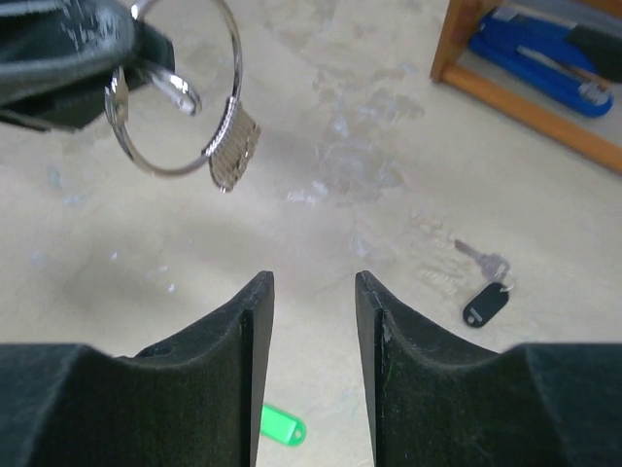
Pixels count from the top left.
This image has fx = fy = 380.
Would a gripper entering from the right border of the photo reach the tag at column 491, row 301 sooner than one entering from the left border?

yes

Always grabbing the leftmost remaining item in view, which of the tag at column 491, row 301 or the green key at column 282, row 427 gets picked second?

the tag

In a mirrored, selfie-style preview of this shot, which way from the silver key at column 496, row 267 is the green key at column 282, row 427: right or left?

right

